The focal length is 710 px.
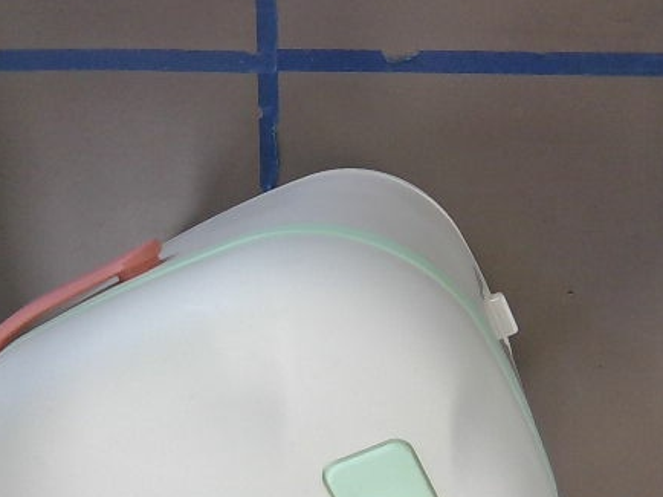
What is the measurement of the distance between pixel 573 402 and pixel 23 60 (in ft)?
1.08

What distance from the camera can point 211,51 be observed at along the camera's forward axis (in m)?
0.34

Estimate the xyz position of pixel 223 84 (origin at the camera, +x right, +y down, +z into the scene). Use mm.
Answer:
(-51, -78, 344)

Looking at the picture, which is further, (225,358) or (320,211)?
(320,211)

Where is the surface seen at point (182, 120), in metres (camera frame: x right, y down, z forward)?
(-0.073, -0.063, 0.353)

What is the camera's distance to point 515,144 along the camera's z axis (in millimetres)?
332

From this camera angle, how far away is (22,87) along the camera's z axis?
14.20 inches

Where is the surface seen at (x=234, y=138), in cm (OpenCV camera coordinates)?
(-4.7, -5.4, 35.1)

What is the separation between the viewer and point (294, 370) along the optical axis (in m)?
0.18

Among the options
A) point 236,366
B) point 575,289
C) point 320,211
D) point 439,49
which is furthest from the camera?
point 575,289

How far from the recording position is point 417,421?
0.18 meters

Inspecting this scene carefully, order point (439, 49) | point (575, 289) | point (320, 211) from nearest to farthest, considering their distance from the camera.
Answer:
point (320, 211) → point (439, 49) → point (575, 289)

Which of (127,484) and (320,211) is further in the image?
(320,211)

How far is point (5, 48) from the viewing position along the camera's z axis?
14.01 inches

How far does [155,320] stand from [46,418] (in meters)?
0.04

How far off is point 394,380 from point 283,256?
4.5cm

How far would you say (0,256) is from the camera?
1.282ft

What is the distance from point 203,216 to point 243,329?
192 millimetres

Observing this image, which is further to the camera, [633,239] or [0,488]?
[633,239]

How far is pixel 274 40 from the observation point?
33.5 centimetres

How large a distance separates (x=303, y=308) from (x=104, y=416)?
6.3 cm

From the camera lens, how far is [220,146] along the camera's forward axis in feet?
1.16

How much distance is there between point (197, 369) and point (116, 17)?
222 millimetres
